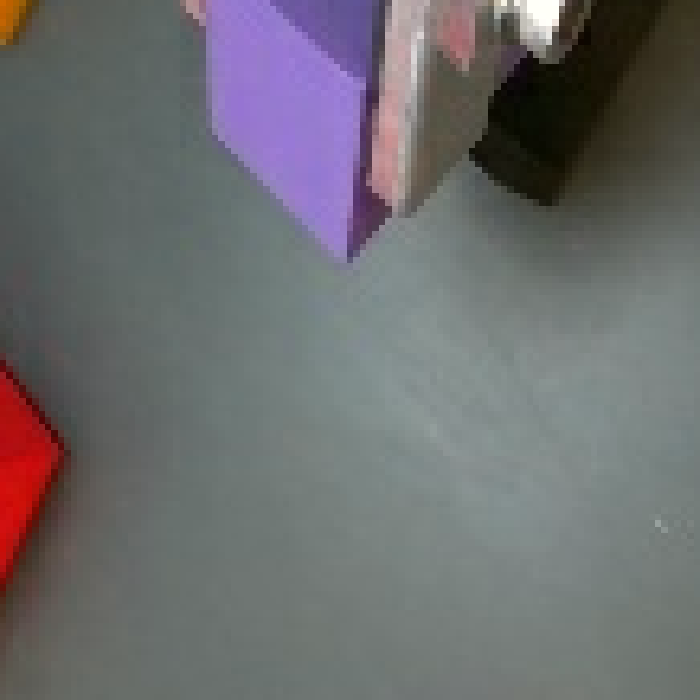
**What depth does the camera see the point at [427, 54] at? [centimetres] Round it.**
13 centimeters

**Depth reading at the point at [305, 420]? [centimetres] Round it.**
26 centimeters

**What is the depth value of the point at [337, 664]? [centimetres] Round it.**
26 centimeters

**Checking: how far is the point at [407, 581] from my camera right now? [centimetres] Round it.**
25 centimeters

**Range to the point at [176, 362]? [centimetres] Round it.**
27 centimeters

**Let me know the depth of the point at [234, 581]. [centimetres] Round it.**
27 centimeters

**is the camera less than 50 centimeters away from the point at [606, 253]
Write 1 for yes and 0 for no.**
1

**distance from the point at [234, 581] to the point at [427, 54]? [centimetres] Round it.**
16 centimeters

